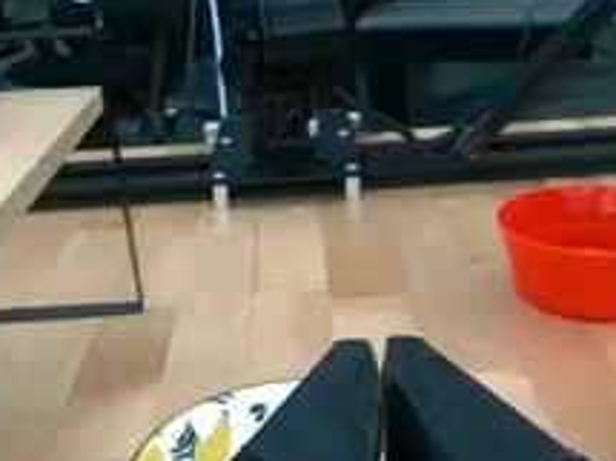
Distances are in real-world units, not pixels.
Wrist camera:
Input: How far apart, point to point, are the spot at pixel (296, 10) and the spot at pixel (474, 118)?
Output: approx 18.8 centimeters
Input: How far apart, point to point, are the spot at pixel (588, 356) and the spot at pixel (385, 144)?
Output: approx 34.2 centimeters
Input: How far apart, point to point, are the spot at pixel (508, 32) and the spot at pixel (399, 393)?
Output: approx 116.3 centimeters
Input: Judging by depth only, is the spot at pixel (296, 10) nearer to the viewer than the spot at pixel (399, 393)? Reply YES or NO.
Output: NO
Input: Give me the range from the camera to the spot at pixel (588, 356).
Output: Approximately 50.0 centimeters.
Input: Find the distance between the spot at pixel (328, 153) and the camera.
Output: Approximately 77.1 centimeters.
